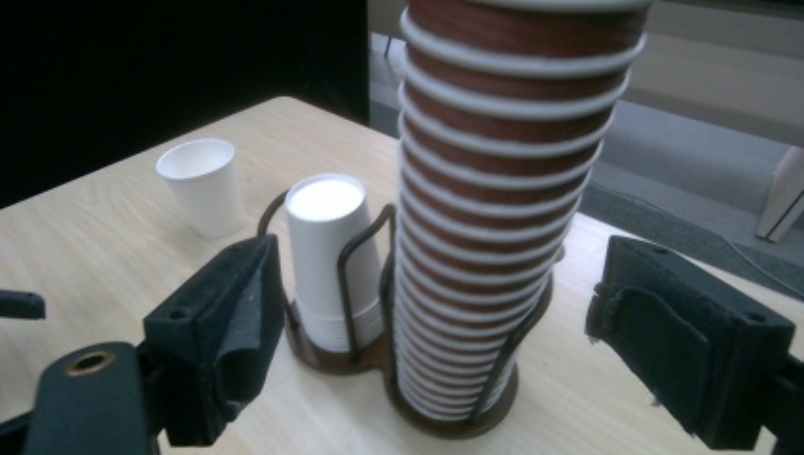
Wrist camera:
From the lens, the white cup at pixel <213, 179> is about 413 mm away.
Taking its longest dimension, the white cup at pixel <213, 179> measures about 107 mm.
